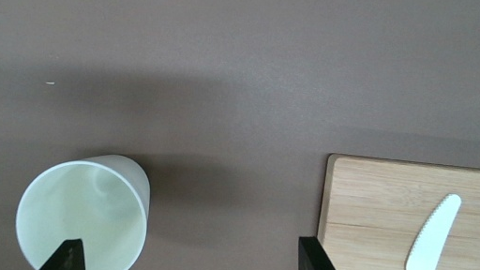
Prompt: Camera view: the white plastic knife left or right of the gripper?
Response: right

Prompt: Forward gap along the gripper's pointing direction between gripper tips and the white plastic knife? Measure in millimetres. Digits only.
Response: 110

